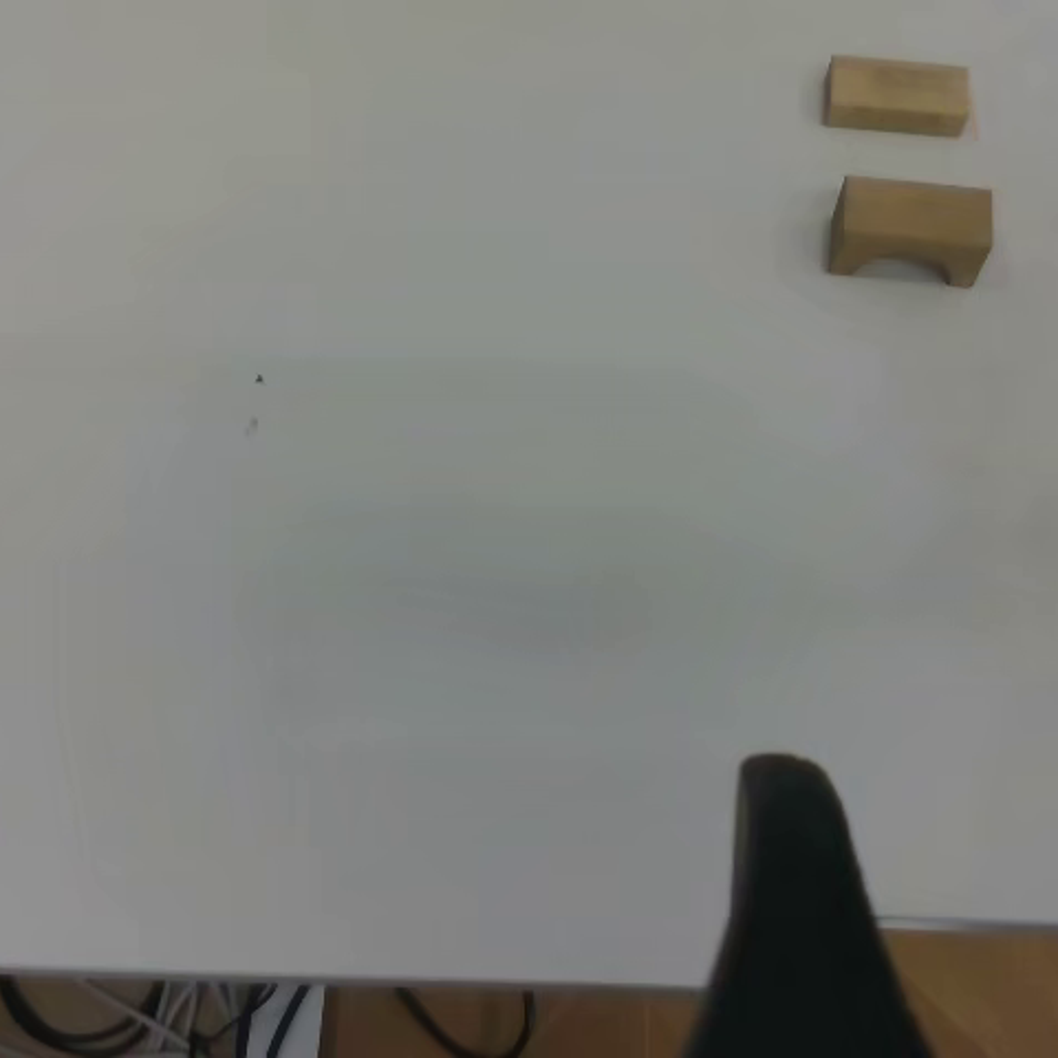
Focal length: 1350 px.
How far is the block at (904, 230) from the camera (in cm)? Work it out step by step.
Real size ≈ 6.2 cm
Edges: (834, 224), (990, 239)
Size in pixels = √((990 - 834)² + (239 - 224)²) = 157 px
Distance from the camera = focal length · real size / size in pixels = 1350 · 6.2 / 157 = 53.3 cm
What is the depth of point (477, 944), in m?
0.450
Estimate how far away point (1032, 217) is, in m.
0.591
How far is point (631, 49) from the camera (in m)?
0.632
